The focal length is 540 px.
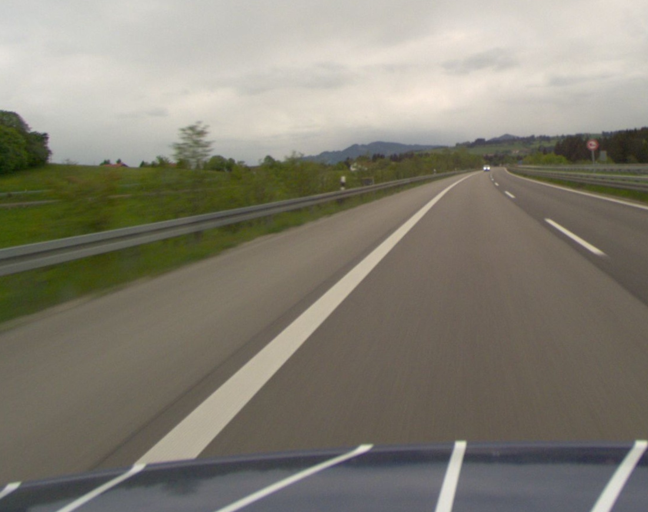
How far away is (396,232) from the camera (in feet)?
46.0

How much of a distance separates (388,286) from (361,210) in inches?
580

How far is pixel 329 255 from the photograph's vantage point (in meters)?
11.0

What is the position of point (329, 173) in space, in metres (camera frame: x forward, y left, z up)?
(41.30, -0.52, 6.18)

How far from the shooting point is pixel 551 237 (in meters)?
11.3

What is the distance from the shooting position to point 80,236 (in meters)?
20.3

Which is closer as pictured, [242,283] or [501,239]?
[242,283]

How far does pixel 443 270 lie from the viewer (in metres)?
8.68

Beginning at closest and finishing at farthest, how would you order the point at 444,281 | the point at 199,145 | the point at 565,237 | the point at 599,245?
the point at 444,281 < the point at 599,245 < the point at 565,237 < the point at 199,145

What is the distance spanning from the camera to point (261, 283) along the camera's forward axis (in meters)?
8.71

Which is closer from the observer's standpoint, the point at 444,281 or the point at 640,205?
the point at 444,281

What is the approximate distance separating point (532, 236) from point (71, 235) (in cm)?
1559

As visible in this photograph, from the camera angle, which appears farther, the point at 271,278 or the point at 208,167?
the point at 208,167

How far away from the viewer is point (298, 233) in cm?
1536

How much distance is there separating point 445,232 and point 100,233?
1700 cm

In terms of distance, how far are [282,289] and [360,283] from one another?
1104 millimetres

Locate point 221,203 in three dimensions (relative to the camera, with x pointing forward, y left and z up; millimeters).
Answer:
(28185, 4739, 2629)

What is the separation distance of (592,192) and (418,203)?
963 cm

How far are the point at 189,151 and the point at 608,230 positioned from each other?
18.6 m

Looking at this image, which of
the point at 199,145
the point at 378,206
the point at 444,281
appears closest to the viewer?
the point at 444,281

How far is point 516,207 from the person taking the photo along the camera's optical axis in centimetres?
1970

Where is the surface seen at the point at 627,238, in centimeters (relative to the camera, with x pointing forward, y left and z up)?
(1049, -646, 27)

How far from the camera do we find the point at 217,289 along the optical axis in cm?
856
